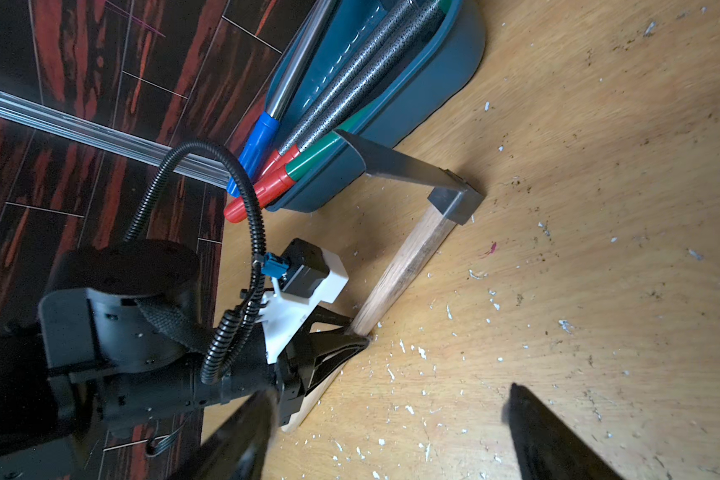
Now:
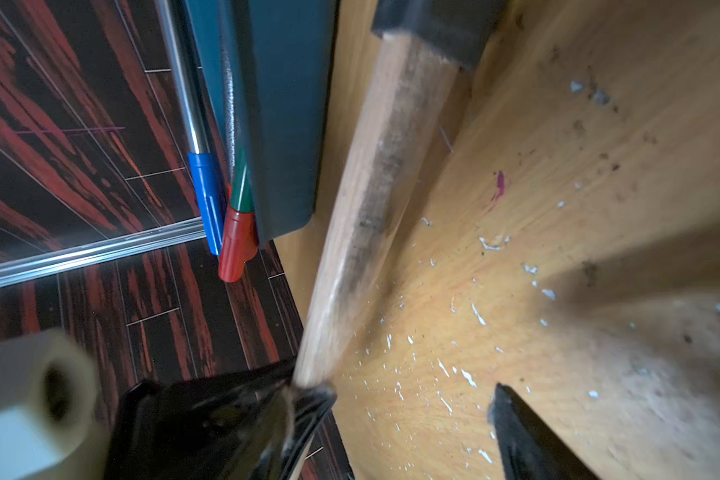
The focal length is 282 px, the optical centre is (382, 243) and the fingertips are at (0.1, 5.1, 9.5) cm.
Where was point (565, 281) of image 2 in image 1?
[507, 301]
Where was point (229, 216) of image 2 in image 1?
[275, 173]
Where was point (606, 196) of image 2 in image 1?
[536, 269]
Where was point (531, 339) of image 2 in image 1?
[477, 329]
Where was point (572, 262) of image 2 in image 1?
[513, 293]
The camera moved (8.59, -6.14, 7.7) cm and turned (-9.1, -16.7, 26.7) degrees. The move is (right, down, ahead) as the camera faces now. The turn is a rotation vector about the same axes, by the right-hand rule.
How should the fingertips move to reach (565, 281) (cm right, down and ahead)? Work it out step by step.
In image 1: (507, 301)
Lens distortion: small
With the camera's turn undone = (507, 301) rotated by (9.1, 16.7, -26.7) degrees = (626, 168)
Parallax in y = 168 - 281 = -113 px
Pixels from centre = 168 - 243 = -75 px
Depth = (focal length × move down - pixels from centre × move ahead) / parallax = (282 × (-6.14) - (-75) × 7.7) / (-113) = (-1731.48 - (-577.5)) / (-113) = -1153.98 / (-113) = 10.2 cm
Right of the camera = (x - centre x) × depth / focal length = (565 - 382) × 10.2 / 282 = 6.6 cm
Down from the camera = (y - centre y) × depth / focal length = (281 - 243) × 10.2 / 282 = 1.4 cm
Offset = (right, down, depth) - fingertips = (6.6, 1.4, 10.2) - (0.1, 5.1, 9.5) = (6.5, -3.7, 0.7) cm
Between the fingers? no
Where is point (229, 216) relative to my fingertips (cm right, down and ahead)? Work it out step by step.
In image 1: (275, 173)
Lens distortion: small
With the camera's turn undone = (275, 173) rotated by (9.1, 16.7, -26.7) degrees = (328, 168)
Parallax in x = 328 - 229 = 99 px
Pixels from centre = 328 - 382 = -54 px
Depth = (focal length × move right - pixels from centre × move ahead) / parallax = (282 × 8.59 - (-54) × 7.7) / 99 = (2422.38 - (-415.8)) / 99 = 2838.18 / 99 = 28.7 cm
Right of the camera ≈ -15.7 cm
Down from the camera ≈ -2.6 cm
Offset = (right, down, depth) - fingertips = (-15.7, -2.6, 28.7) - (0.1, 5.1, 9.5) = (-15.8, -7.7, 19.2) cm
Between the fingers? no
